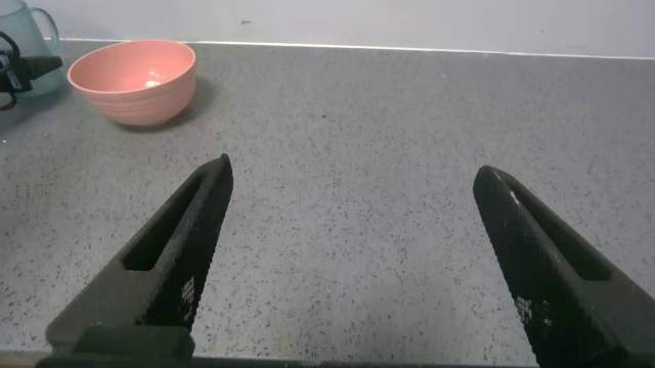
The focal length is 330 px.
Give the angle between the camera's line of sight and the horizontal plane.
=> 45°
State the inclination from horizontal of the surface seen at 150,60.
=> 58°
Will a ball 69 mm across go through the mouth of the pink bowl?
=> Yes
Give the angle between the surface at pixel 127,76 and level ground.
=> 57°
